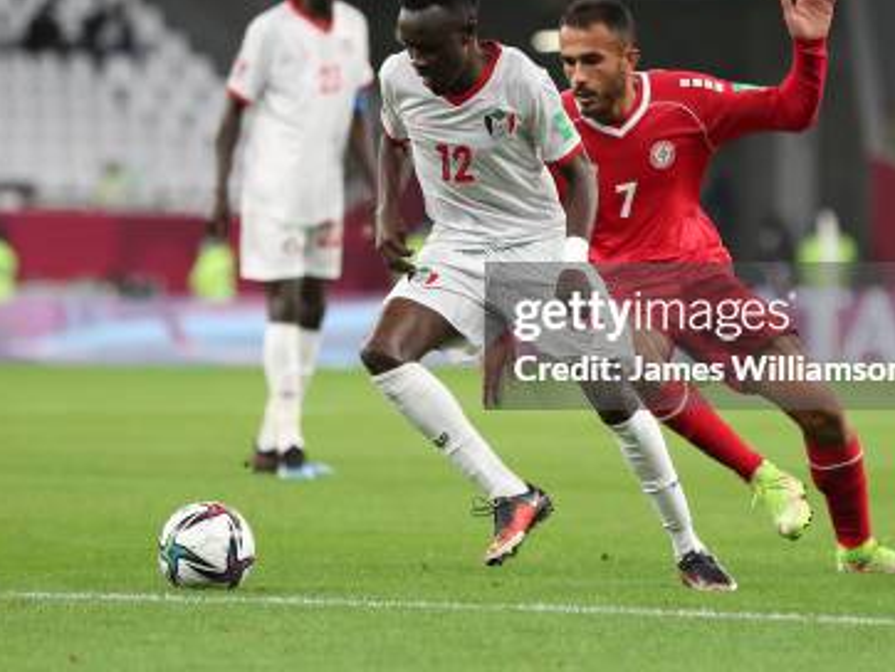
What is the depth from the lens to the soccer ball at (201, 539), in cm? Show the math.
Edges: (157, 546), (256, 546)
Physical span across the line of sight ≈ 30.1 cm
Span in pixels = 256 - 157 = 99 px
Focal length ≈ 6170 px
Depth = focal length · physical span / span in pixels = 6170 · 30.1 / 99 = 1875.9 cm
